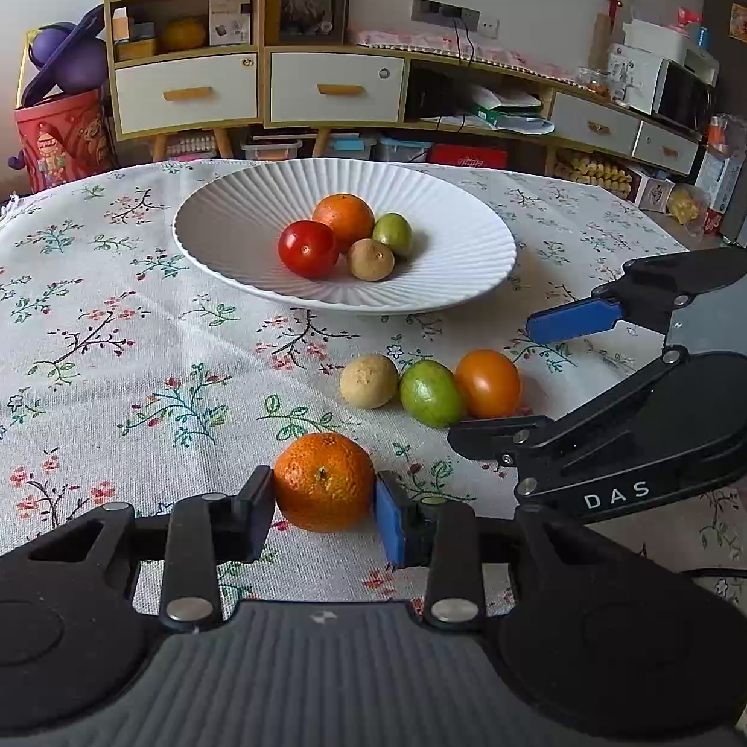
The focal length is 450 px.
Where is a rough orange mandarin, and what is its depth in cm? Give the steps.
Pixel: (325, 482)
Endpoints: (322, 432), (327, 532)
Size in pixels = √((327 - 322)² + (532 - 432)²) = 100 px
Actual size ≈ 3.4 cm
Depth = focal length · actual size / size in pixels = 450 · 3.4 / 100 = 15.3 cm
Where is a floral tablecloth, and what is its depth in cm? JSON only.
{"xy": [96, 385], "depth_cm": 20.2}
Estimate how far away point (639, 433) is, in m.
0.106
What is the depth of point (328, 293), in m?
0.233
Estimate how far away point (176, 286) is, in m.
0.264
